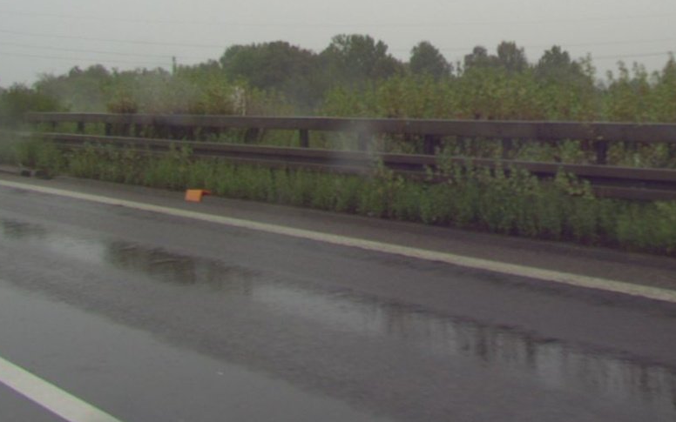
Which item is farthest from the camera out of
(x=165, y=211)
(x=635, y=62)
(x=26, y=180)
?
(x=26, y=180)

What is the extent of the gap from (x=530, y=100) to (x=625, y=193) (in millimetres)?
3908

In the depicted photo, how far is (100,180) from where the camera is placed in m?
17.1

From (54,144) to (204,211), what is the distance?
313 inches

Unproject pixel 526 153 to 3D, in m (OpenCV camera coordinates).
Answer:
(2.11, -0.60, 9.62)

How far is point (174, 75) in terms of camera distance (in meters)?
15.8

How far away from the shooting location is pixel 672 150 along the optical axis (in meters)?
8.11

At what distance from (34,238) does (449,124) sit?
12.6m

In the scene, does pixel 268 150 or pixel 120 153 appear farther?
pixel 120 153

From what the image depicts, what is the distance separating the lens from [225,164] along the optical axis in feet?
44.6

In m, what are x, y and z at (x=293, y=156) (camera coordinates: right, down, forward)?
(-0.59, -0.75, 12.38)

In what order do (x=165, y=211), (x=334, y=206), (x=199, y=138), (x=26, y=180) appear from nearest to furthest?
(x=334, y=206) → (x=165, y=211) → (x=199, y=138) → (x=26, y=180)

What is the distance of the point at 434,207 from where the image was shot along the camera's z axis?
9.84 metres

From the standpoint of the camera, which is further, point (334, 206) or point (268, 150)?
point (268, 150)

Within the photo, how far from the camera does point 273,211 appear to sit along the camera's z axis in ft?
38.8

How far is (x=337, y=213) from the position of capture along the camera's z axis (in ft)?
37.0

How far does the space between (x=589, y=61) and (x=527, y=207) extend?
1633 millimetres

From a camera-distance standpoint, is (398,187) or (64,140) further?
(64,140)

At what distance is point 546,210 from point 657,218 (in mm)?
1112

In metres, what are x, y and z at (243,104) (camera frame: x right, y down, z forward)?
(-1.47, -1.68, 14.46)

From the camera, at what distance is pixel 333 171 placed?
37.8 feet

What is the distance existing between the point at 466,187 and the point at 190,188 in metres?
5.86

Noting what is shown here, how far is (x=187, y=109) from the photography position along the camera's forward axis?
1563 centimetres
